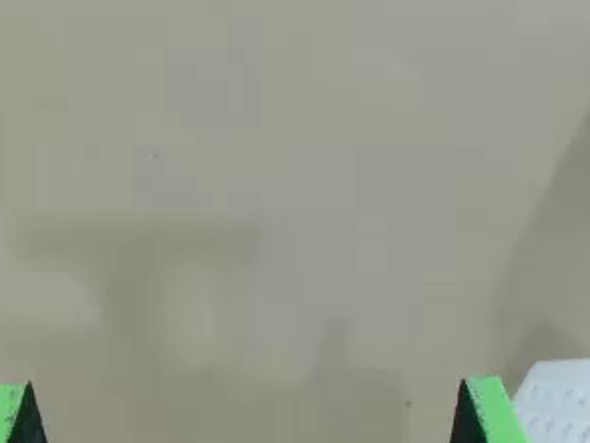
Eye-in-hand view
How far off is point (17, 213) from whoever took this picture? Approx. 23.4 cm
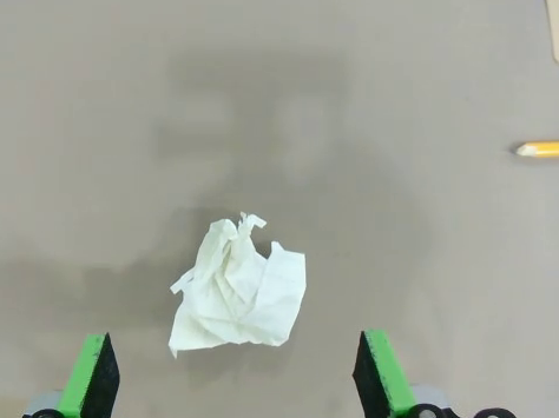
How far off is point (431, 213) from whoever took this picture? Approx. 19.9 cm
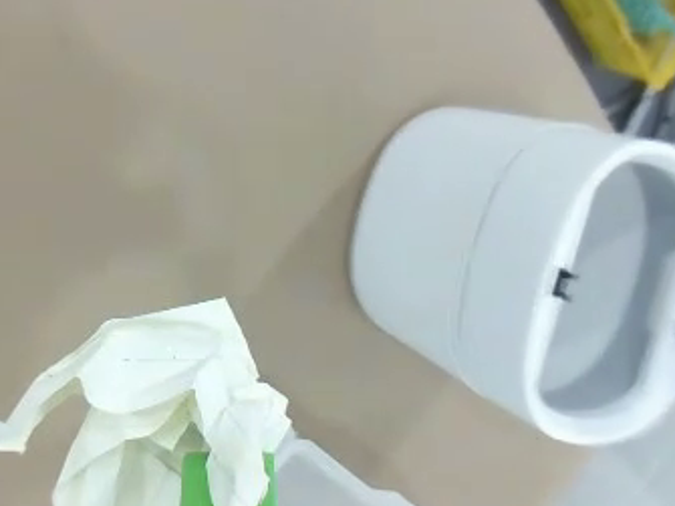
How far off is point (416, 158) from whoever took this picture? Approx. 34.5 cm
